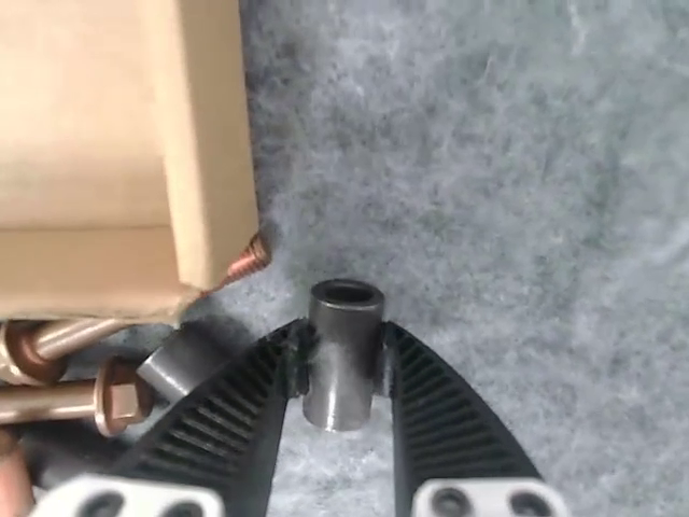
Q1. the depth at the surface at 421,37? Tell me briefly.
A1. 10.8cm, roughly.

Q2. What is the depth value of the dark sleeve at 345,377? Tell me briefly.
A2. About 11.0cm from the camera.

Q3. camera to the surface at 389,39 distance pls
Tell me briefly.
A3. Roughly 10.8cm from the viewpoint.

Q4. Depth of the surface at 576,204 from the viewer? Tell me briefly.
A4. 11.5cm or so.

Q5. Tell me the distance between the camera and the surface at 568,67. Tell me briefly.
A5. Somewhere near 10.7cm.

